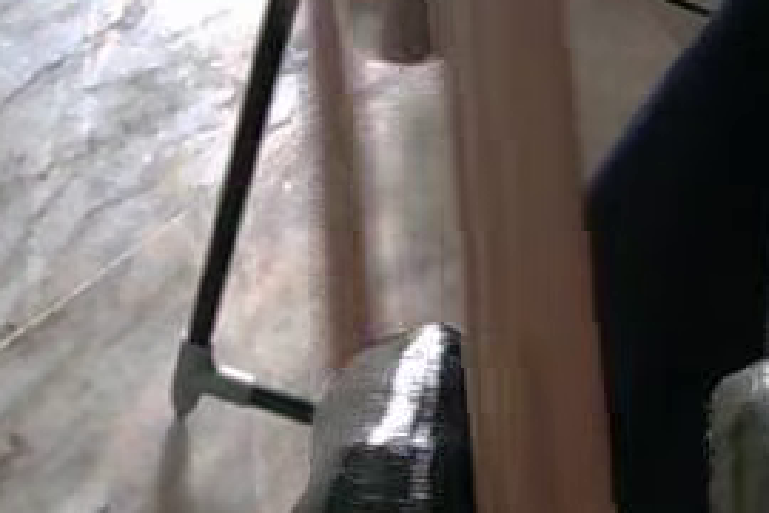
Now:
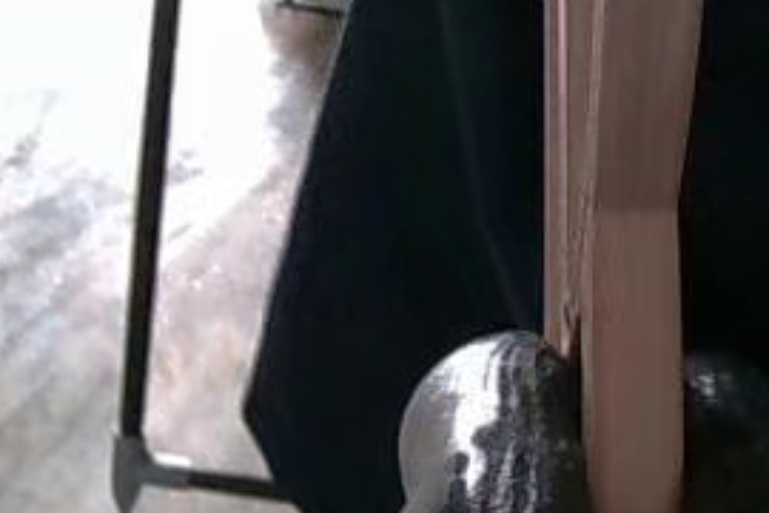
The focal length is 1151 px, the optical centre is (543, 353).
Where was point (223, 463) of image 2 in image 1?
[286, 382]
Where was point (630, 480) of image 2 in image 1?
moved
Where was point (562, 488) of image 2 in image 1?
on the gripper
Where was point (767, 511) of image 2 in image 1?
on the gripper
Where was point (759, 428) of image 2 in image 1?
on the gripper
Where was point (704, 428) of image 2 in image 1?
on the gripper
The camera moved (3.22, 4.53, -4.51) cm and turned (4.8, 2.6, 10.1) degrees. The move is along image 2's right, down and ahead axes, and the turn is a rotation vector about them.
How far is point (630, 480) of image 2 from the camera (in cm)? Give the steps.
In image 1: it moved, so can't triangulate
Depth: about 7.1 cm
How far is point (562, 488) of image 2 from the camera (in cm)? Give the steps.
In image 1: it moves with the camera, so can't triangulate
Depth: about 7.0 cm
